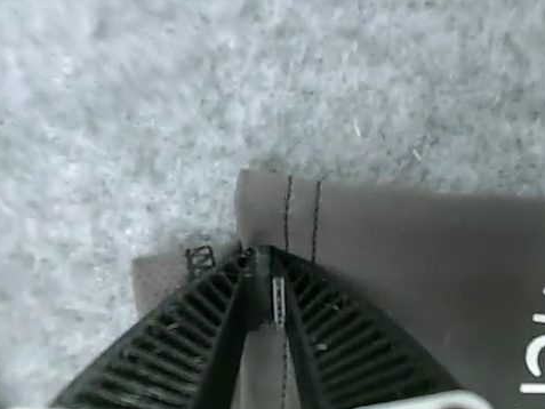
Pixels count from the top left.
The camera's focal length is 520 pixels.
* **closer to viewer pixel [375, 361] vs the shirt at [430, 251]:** pixel [375, 361]
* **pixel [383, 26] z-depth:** 4.0 inches
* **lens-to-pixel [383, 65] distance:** 4.0 inches
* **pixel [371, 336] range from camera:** 3.7 inches
